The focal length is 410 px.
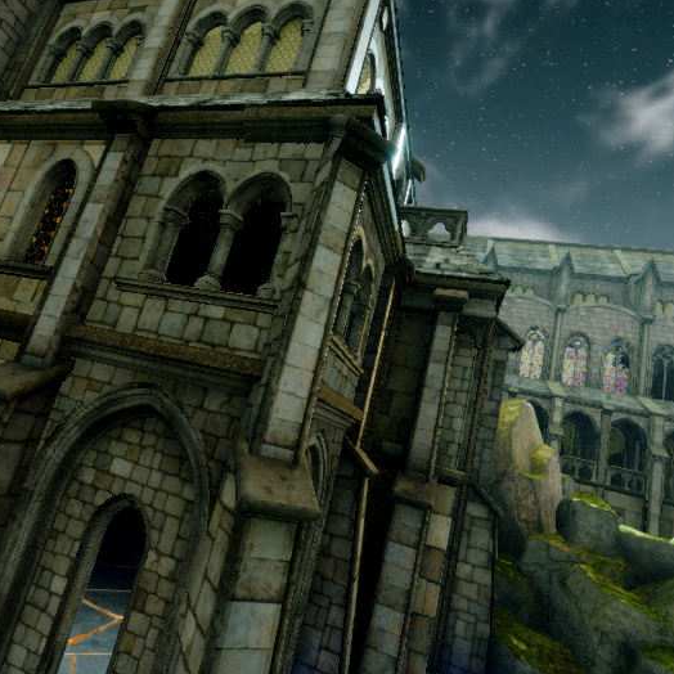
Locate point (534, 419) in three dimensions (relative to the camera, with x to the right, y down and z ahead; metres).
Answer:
(7.12, 3.03, 15.11)

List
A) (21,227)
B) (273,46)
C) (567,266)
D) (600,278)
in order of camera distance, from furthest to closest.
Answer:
1. (600,278)
2. (567,266)
3. (273,46)
4. (21,227)

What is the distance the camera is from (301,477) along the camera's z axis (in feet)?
14.0

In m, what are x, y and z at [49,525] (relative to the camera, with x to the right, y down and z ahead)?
(-3.72, 2.44, 5.13)

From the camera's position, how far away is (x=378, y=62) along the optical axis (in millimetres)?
9786

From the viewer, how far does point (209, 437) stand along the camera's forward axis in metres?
4.70

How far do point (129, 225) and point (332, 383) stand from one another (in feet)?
12.6

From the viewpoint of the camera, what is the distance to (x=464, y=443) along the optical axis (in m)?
10.1

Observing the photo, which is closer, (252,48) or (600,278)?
(252,48)

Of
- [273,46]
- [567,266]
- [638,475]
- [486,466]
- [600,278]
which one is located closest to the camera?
[273,46]

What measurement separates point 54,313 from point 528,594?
11824 mm

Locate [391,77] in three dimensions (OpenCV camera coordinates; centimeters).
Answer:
(141, -676, 1098)

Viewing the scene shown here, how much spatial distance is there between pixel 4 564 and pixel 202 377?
343 centimetres

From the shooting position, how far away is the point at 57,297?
5535 millimetres

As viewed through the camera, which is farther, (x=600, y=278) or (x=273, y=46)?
(x=600, y=278)

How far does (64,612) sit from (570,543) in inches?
427

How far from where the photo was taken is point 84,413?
5.27m

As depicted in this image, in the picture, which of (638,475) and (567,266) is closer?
(638,475)

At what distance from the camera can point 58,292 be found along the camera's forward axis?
18.2 ft

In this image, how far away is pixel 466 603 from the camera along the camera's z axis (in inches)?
364

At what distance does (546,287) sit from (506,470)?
31320mm

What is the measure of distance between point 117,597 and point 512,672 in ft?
26.9

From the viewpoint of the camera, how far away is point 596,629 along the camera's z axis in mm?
8315
